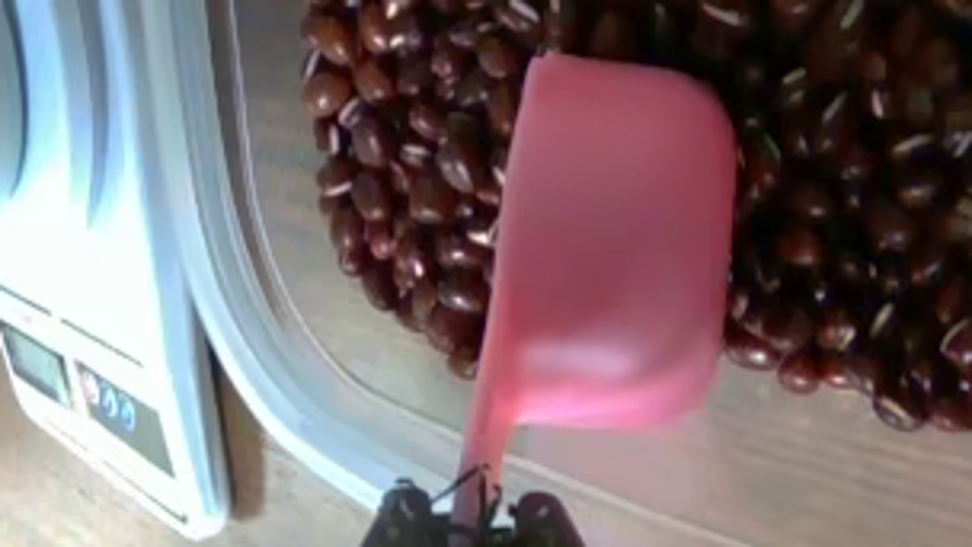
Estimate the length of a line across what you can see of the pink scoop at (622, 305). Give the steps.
Actual span ~ 2.6 cm
Opposite edges: (495, 286), (722, 321)
Span in the image = sqrt((722 - 495)**2 + (321 - 286)**2) = 230 px
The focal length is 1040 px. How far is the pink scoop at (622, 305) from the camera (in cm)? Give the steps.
Distance = focal length * actual span / span in the image = 1040 * 2.6 / 230 = 11.8 cm
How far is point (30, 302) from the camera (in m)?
0.373
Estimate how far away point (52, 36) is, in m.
0.281
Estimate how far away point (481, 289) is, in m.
0.147
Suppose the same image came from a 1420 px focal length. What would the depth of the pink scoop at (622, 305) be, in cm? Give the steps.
Distance = focal length * actual span / span in the image = 1420 * 2.6 / 230 = 16.1 cm
